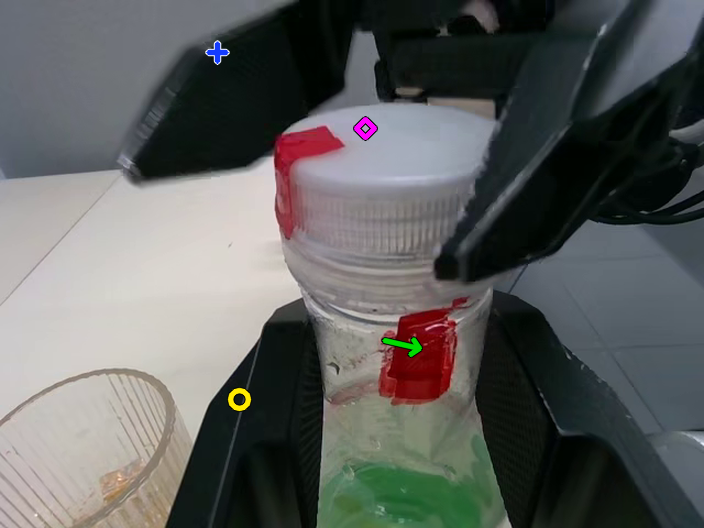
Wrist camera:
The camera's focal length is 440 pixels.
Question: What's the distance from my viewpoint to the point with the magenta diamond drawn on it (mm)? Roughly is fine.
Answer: approx. 71 millimeters

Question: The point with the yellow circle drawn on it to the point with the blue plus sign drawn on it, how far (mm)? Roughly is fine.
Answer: approx. 63 millimeters

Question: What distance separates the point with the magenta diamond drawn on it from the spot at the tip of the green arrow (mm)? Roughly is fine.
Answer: approx. 36 millimeters

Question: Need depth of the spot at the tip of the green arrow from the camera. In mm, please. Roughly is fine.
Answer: approx. 65 millimeters

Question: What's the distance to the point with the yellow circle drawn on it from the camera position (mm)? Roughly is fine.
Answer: approx. 63 millimeters

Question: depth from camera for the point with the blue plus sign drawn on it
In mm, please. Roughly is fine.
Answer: approx. 82 millimeters

